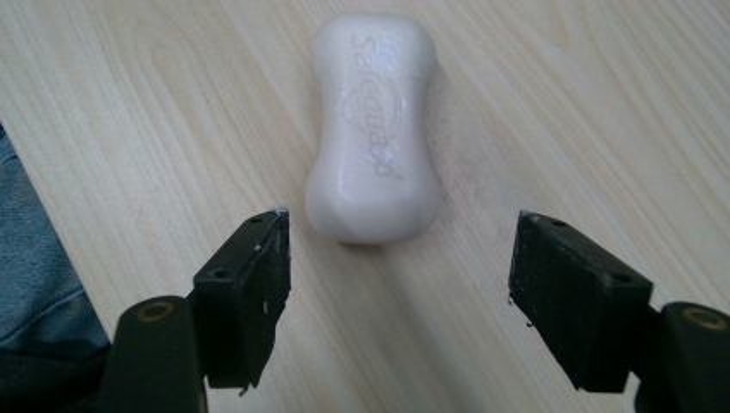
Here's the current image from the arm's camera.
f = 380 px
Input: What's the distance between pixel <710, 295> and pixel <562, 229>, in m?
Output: 0.140
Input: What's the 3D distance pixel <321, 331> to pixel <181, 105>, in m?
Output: 0.115
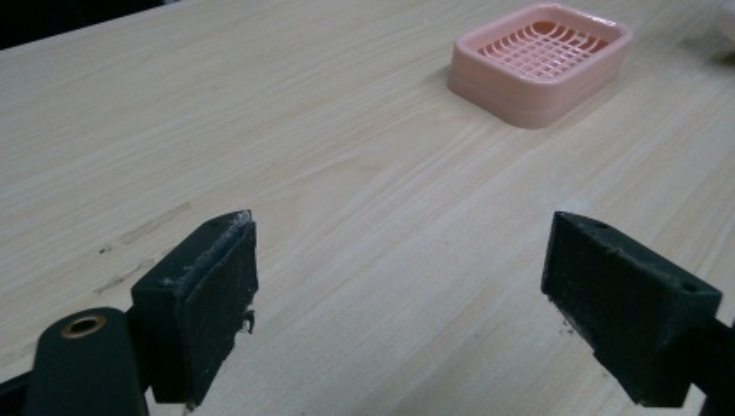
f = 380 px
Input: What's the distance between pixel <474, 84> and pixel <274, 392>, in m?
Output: 0.229
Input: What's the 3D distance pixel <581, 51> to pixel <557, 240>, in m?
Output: 0.270
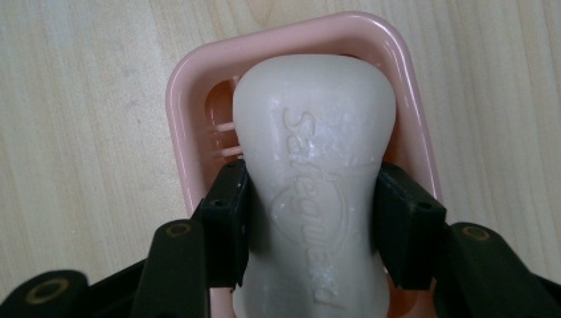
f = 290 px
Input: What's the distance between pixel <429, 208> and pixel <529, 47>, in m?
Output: 0.113
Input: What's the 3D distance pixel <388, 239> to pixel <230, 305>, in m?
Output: 0.049
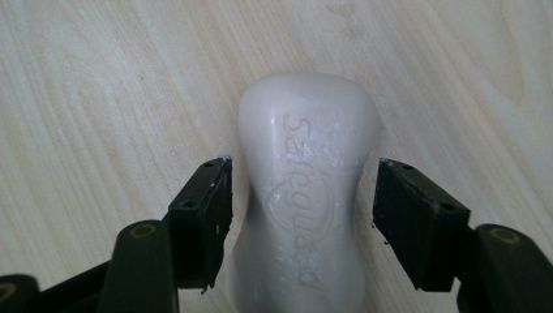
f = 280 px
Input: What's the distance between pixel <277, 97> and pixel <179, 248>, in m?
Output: 0.055
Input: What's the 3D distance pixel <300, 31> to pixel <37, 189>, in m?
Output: 0.134
